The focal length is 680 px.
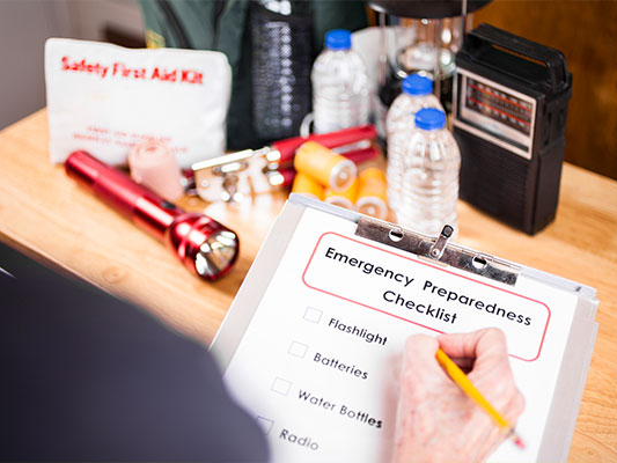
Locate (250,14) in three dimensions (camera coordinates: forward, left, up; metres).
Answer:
(1.09, 0.09, 0.35)

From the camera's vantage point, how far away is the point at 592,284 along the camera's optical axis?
3.01 ft

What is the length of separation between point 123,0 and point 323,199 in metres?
1.71

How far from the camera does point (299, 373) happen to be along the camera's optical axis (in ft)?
2.14

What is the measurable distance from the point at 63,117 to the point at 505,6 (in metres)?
0.91

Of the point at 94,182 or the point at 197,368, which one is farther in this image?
the point at 94,182

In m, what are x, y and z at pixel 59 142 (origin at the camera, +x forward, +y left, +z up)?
(1.11, 0.41, 0.14)

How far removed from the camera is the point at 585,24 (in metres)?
1.35

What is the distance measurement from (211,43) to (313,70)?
0.17 meters

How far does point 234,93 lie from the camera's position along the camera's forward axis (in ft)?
3.80

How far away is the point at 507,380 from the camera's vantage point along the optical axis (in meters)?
0.60

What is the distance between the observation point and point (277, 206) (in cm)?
107

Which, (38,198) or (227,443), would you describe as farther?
(38,198)

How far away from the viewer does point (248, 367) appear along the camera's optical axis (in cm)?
66

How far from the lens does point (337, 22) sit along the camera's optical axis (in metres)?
1.15

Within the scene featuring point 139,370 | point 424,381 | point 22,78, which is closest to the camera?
point 139,370

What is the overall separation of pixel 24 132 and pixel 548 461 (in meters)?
1.05

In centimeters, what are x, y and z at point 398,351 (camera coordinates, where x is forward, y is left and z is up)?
(65, -9, -11)

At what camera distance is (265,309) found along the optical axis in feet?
2.26

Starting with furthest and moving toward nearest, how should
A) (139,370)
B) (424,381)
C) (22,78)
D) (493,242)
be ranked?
1. (22,78)
2. (493,242)
3. (424,381)
4. (139,370)

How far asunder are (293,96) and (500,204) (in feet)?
1.28

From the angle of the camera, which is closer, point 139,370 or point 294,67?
point 139,370

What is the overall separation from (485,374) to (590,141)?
3.41 ft
